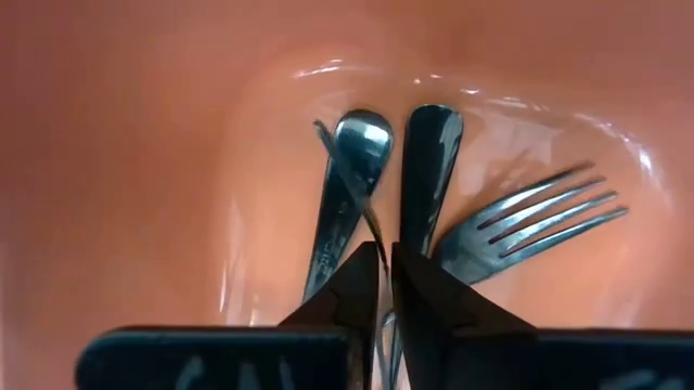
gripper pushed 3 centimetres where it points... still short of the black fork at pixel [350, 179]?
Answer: No
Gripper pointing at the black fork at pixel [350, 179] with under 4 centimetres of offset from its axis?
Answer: Yes
